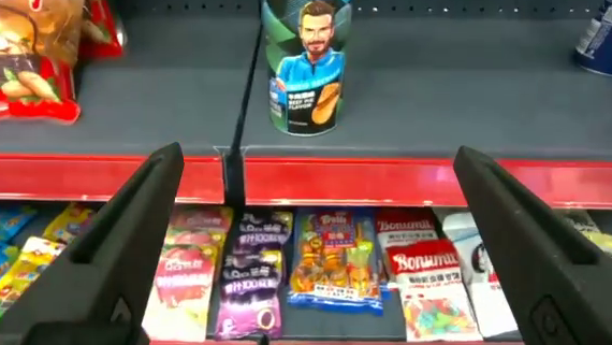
[request] For point (17, 272) and the green cans near (306, 60), which is farther from the camera?
A: the green cans near (306, 60)
B: point (17, 272)
[reply] B
[request] How far off is point (504, 137) from whoever took this picture?
A: 30.4 centimeters
B: 51.2 centimeters
[reply] A
[request] Say the depth of point (163, 328).
A: 98.4 centimeters
B: 18.6 centimeters
C: 56.5 centimeters
D: 32.4 centimeters
[reply] C
